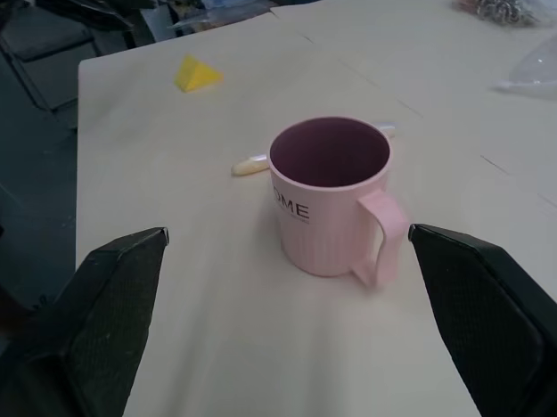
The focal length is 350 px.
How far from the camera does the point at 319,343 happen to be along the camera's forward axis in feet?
0.78

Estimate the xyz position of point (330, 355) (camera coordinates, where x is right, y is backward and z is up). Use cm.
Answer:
(3.4, -23.0, -9.7)

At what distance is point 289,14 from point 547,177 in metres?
0.57

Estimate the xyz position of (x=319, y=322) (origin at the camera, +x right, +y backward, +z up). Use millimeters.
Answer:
(29, -247, -80)

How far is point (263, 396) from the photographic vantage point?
0.712 feet

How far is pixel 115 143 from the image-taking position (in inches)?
17.01

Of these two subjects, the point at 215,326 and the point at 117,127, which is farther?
the point at 117,127

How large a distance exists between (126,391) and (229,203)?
10.88 inches

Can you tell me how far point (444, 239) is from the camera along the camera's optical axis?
8.6 cm

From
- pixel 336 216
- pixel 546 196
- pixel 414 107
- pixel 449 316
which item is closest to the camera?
pixel 449 316

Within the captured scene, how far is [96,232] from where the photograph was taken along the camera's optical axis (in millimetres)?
327

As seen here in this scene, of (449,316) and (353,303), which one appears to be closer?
(449,316)

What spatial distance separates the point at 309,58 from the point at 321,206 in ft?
1.37

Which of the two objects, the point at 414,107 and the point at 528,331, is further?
the point at 414,107

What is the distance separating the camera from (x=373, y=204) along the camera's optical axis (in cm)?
20.5

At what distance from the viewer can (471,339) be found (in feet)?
0.24

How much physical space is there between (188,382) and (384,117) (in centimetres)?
35.1

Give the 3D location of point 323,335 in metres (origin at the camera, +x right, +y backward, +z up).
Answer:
(0.031, -0.240, -0.087)

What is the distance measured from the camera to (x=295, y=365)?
0.749ft

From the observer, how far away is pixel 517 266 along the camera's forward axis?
0.230 ft

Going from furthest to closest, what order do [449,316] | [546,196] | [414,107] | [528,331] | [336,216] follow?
[414,107] > [546,196] > [336,216] > [449,316] > [528,331]
